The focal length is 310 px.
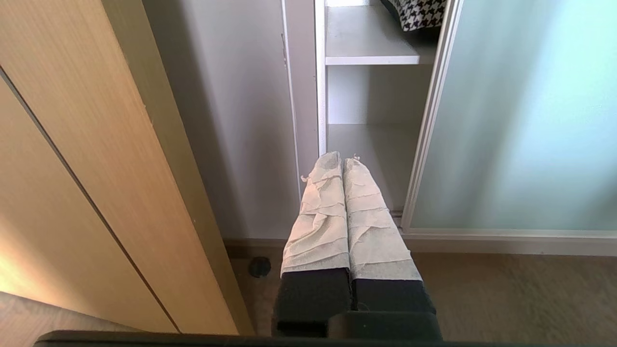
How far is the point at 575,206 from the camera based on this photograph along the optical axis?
79.5cm

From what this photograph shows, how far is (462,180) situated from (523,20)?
36.0cm

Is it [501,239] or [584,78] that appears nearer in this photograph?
[584,78]

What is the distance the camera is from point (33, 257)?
0.614m

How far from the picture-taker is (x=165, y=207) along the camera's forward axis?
1.251 ft

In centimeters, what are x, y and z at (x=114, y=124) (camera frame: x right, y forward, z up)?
(-19.5, 30.9, 5.3)

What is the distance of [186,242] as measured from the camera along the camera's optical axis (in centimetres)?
42.5

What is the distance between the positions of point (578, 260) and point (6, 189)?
1.309 m

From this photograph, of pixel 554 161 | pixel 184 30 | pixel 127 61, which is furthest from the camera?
pixel 554 161

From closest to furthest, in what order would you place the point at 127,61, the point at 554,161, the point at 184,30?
1. the point at 127,61
2. the point at 184,30
3. the point at 554,161

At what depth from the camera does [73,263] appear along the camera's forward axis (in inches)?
23.08

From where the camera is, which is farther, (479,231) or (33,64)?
(479,231)

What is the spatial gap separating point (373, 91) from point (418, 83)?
0.164 m

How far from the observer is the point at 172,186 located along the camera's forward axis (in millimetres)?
348

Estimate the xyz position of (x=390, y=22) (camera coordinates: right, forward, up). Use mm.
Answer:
(217, 848, 422)

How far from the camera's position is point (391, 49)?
69.7 cm

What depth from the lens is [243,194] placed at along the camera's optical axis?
783mm

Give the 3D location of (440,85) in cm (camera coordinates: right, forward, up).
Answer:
(24.7, 59.5, 17.5)

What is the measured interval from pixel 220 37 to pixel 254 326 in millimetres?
667

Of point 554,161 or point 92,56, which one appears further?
point 554,161

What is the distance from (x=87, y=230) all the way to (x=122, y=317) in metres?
0.369

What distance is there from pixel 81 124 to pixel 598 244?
1.210 m

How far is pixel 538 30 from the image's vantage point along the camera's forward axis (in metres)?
0.522
